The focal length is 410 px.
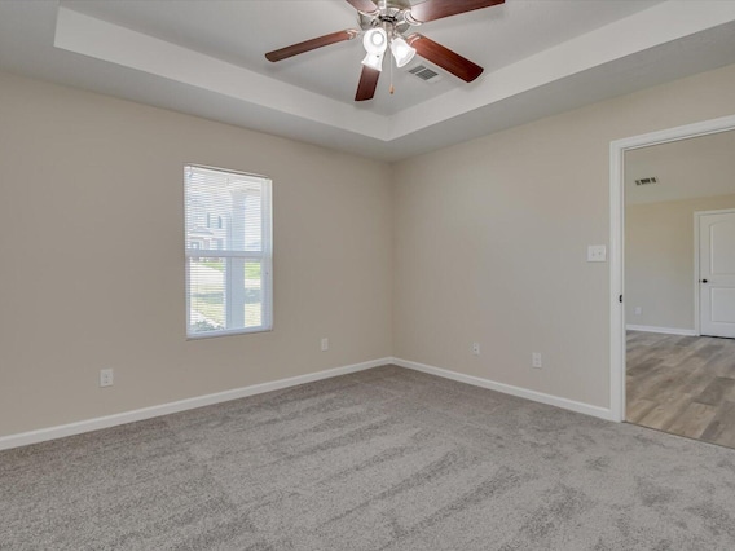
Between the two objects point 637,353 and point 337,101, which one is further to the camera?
point 637,353

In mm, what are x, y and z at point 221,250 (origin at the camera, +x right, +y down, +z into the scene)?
(-1284, -224, 3652)

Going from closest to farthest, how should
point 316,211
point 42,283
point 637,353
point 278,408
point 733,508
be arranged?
point 733,508
point 42,283
point 278,408
point 316,211
point 637,353

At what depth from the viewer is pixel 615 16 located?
2.36 metres

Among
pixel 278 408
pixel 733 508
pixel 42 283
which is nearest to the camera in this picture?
pixel 733 508

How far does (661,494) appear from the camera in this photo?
1988mm

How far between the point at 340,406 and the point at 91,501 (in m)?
1.75

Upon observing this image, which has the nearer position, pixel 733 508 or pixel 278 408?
pixel 733 508

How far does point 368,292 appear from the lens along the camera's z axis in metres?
4.70

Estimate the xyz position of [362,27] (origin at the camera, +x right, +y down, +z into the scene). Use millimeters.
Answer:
(-20, -1265, 2073)

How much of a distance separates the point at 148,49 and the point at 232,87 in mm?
553

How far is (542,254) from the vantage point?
344cm

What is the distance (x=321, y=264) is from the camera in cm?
429

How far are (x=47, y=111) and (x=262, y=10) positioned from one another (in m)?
1.68

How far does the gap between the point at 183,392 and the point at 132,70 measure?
240cm

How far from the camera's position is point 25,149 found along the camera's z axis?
9.15ft

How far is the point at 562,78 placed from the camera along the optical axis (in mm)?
2676

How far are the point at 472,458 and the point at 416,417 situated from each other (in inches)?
29.9

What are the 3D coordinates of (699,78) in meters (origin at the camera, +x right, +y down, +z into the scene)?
(2.19, -1.30, 2.58)

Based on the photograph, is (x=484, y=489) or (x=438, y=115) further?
(x=438, y=115)

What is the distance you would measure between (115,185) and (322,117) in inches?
67.3

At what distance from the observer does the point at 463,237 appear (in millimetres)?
4094

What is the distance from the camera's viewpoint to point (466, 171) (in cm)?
404
